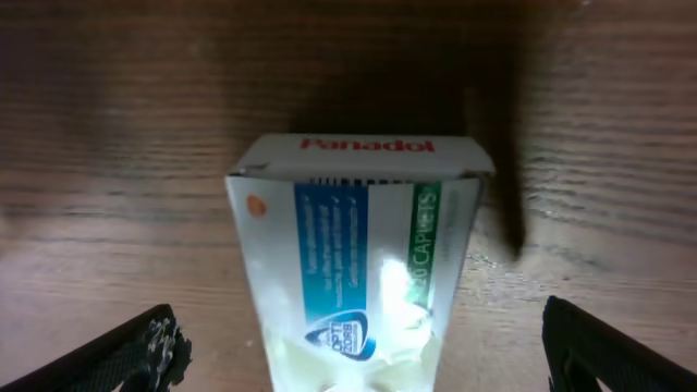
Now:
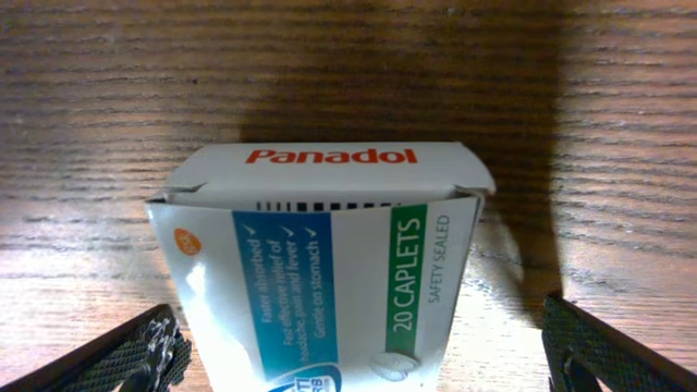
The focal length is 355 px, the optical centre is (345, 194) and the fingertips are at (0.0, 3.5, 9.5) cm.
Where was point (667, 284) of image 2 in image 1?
[647, 265]
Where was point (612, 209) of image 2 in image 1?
[600, 197]
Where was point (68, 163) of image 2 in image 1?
[148, 147]
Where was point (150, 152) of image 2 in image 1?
[215, 139]
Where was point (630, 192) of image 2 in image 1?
[615, 183]
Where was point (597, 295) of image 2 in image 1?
[587, 274]
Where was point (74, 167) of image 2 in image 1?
[153, 150]
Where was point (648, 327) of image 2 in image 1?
[631, 304]
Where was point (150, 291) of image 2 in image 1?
[203, 257]
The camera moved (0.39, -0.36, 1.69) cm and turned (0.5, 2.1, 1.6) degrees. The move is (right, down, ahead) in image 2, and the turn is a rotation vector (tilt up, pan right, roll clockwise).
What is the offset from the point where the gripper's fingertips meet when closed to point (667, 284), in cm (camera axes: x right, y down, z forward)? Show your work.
Match in image 1: (647, 265)
Lens distortion: small
With the camera's turn undone = (647, 265) rotated by (-0.5, -2.1, -1.6) degrees = (628, 258)
Shift in x = 628 - 667 = -39 px
Pixels from centre = 628 - 345 = 283 px
Depth = (focal length * move right - pixels from centre * move ahead) / shift = (355 * 0.39 - 283 * 1.69) / (-39) = (138.45 - 478.27) / (-39) = -339.82 / (-39) = 8.7 cm
Right of the camera = (x - centre x) * depth / focal length = (667 - 345) * 8.7 / 355 = 7.9 cm
Down from the camera = (y - centre y) * depth / focal length = (284 - 194) * 8.7 / 355 = 2.2 cm
From the fingertips = (right, down, depth) - fingertips = (7.9, 2.2, 8.7) - (0.0, 3.5, 9.5) = (7.9, -1.3, -0.8) cm
Between the fingers? no
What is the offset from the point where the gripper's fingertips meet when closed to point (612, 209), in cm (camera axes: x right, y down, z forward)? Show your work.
Match in image 1: (600, 197)
Lens distortion: small
With the camera's turn undone = (600, 197) rotated by (-0.5, -2.1, -1.6) degrees = (581, 193)
Shift in x = 581 - 612 = -31 px
Pixels from centre = 581 - 345 = 236 px
Depth = (focal length * move right - pixels from centre * move ahead) / shift = (355 * 0.39 - 236 * 1.69) / (-31) = (138.45 - 398.84) / (-31) = -260.39 / (-31) = 8.4 cm
Right of the camera = (x - centre x) * depth / focal length = (612 - 345) * 8.4 / 355 = 6.3 cm
Down from the camera = (y - centre y) * depth / focal length = (209 - 194) * 8.4 / 355 = 0.4 cm
From the fingertips = (right, down, depth) - fingertips = (6.3, 0.4, 8.4) - (0.0, 3.5, 9.5) = (6.3, -3.1, -1.1) cm
Between the fingers? no
